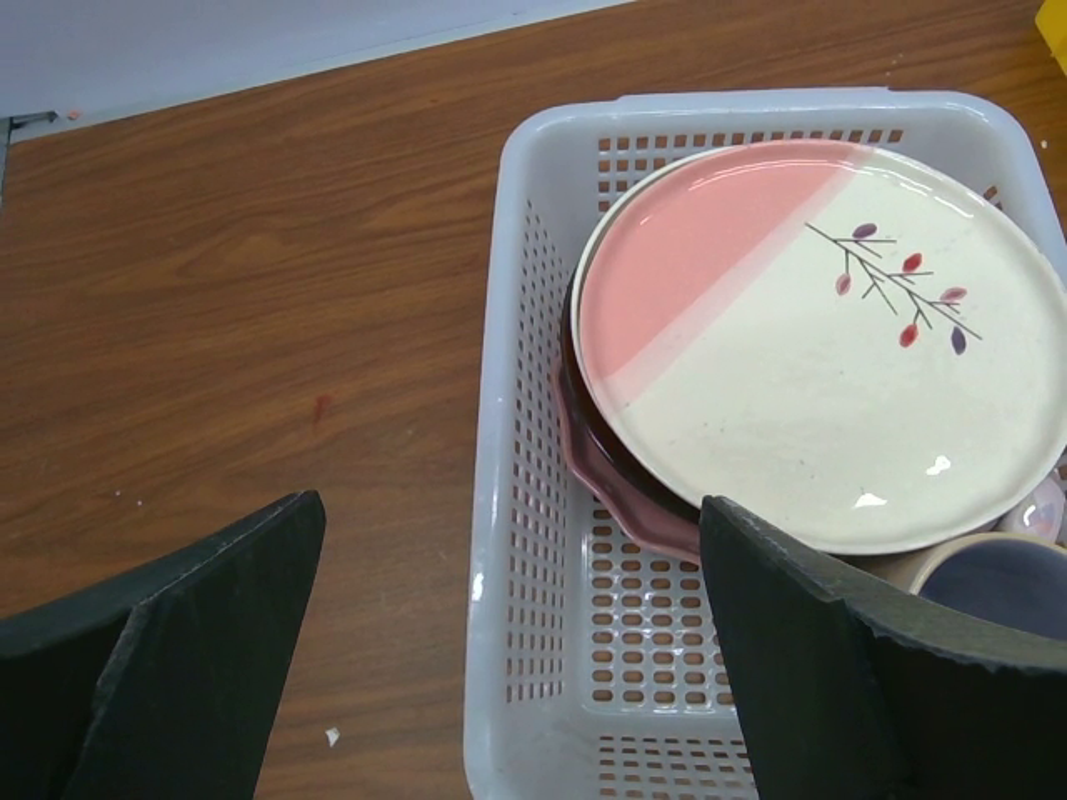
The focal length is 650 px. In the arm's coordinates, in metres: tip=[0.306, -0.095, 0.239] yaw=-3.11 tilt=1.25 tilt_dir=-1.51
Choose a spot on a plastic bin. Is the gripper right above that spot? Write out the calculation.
Plastic bin: at (597, 684)
Where the gripper would land: (563, 608)
Offset right in the image ≈ 0.016 m
Offset up in the image ≈ -0.037 m
Image right, in the arm's axes = (cos(yaw), sin(yaw)) = (cos(-3.11), sin(-3.11)) = (-1.000, -0.032)
Image up, in the arm's axes = (-sin(yaw), cos(yaw)) = (0.032, -1.000)
Move = offset right · image right + offset up · image up = 0.016 · (-1.000, -0.032) + (-0.037) · (0.032, -1.000) = (-0.017, 0.036) m
Target = tip + move = (0.306, -0.095) + (-0.017, 0.036) = (0.289, -0.059) m
Length of the move = √((-0.017)² + 0.036²) = 0.040 m
Lined up (within 0.02 m)? 0.040 ≥ 0.02, so no
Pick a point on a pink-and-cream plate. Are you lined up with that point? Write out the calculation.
Pink-and-cream plate: at (821, 337)
Where the gripper would land: (563, 608)
Offset right in the image ≈ 0.120 m
Offset up in the image ≈ 0.103 m
Image right, in the arm's axes = (cos(yaw), sin(yaw)) = (cos(-3.11), sin(-3.11)) = (-1.000, -0.032)
Image up, in the arm's axes = (-sin(yaw), cos(yaw)) = (0.032, -1.000)
Move = offset right · image right + offset up · image up = 0.120 · (-1.000, -0.032) + 0.103 · (0.032, -1.000) = (-0.117, -0.107) m
Target = tip + move = (0.306, -0.095) + (-0.117, -0.107) = (0.189, -0.202) m
Length of the move = √((-0.117)² + (-0.107)²) = 0.159 m
Lined up (within 0.02 m)? 0.159 ≥ 0.02, so no
